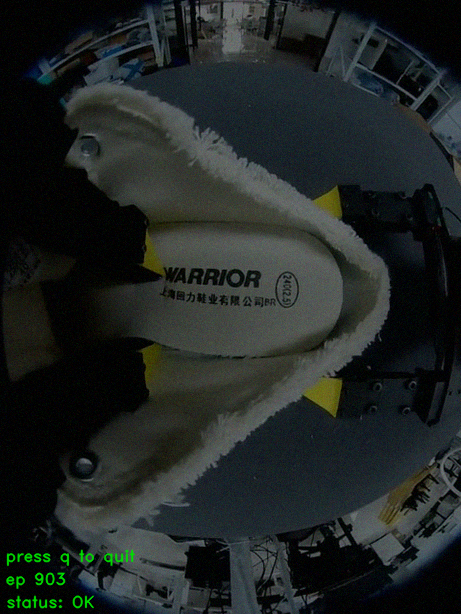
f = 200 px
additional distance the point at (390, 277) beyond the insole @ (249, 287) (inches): 1
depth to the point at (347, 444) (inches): 5
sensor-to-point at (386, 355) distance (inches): 5
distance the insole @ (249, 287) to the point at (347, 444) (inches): 6
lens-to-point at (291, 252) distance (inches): 4
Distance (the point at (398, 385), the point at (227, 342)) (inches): 4
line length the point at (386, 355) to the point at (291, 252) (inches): 4
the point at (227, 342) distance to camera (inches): 4
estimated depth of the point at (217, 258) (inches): 4
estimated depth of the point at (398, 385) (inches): 3
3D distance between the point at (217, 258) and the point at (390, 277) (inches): 5
